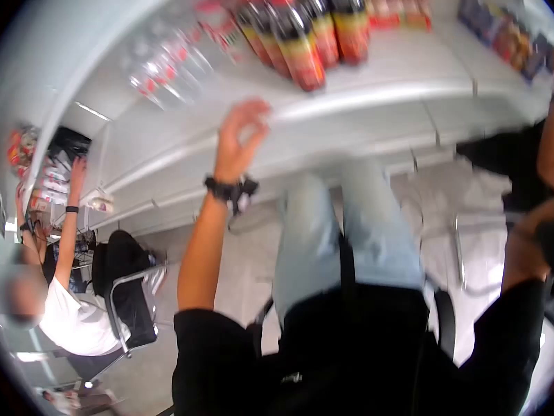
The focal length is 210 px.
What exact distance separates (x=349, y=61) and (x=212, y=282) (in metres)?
0.513

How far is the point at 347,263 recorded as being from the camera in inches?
17.48

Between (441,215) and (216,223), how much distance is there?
1114 millimetres

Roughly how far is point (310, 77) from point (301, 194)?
0.335 metres

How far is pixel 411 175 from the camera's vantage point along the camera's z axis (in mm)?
891

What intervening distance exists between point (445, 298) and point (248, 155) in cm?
51.8

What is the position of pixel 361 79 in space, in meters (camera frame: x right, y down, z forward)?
(0.169, -0.261, 0.349)

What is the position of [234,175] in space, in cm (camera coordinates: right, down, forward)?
(-6.9, -5.3, 33.7)

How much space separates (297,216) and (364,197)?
0.607 feet

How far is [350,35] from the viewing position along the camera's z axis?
266 millimetres

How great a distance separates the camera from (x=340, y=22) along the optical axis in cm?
24.3

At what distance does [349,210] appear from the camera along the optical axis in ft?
1.768

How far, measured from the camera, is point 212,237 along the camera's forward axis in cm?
35.6

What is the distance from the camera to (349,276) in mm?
420

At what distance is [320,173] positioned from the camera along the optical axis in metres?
0.582

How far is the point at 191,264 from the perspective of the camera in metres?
0.345

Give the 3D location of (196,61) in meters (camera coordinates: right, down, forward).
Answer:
(-0.211, -0.368, 0.418)
